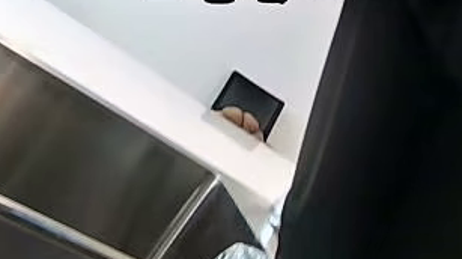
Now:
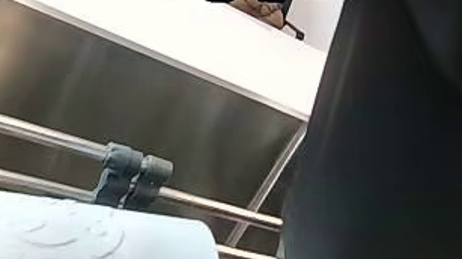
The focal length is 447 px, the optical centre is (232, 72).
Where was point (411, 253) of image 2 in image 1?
on the gripper
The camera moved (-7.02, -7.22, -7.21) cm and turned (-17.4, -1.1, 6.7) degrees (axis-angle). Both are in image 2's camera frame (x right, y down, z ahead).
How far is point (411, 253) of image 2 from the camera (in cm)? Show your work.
In image 1: it moves with the camera, so can't triangulate
Depth ≈ 5.4 cm
